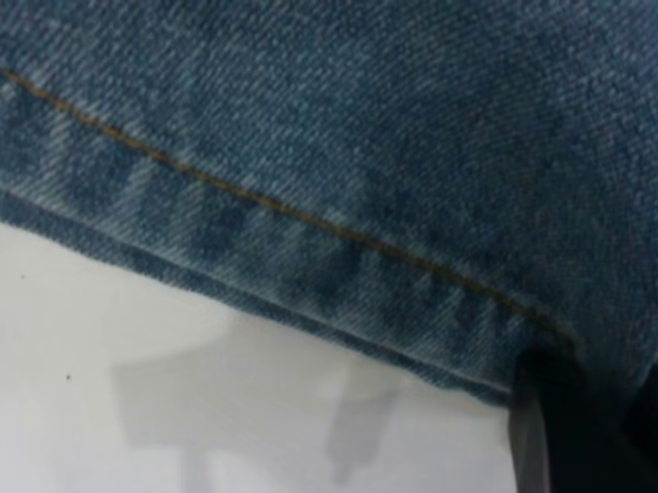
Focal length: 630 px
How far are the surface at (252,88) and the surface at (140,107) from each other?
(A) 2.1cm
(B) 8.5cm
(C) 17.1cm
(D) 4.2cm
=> A
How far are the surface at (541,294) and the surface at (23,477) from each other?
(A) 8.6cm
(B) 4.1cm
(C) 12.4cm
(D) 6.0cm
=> C
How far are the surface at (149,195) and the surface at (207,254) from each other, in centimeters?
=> 1.5cm
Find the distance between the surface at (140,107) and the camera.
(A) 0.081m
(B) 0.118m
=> B
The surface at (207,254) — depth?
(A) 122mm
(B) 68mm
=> A
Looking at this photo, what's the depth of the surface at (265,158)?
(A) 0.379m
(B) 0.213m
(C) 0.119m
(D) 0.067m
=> C
